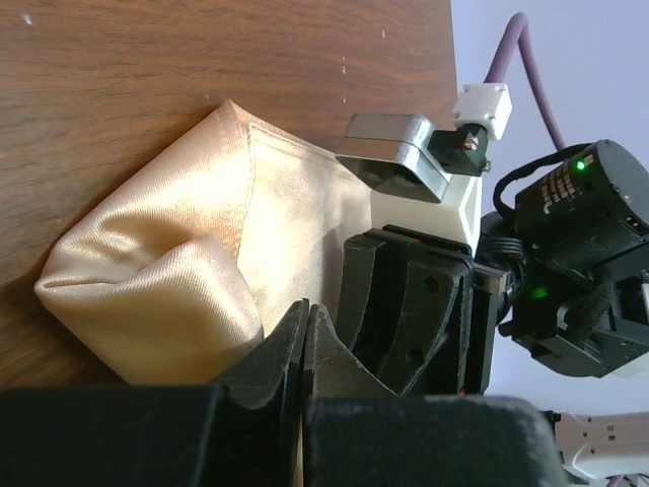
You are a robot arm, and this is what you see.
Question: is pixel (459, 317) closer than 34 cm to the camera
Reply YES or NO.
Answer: YES

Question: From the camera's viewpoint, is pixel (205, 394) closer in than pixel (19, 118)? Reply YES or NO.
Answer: YES

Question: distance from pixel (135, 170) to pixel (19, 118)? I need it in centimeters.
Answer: 3.1

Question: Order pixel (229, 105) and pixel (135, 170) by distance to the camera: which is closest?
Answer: pixel (135, 170)

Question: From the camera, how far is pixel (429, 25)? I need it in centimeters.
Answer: 45.7

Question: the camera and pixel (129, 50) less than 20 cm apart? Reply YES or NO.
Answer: YES

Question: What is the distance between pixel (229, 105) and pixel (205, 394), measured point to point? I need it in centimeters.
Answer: 13.5

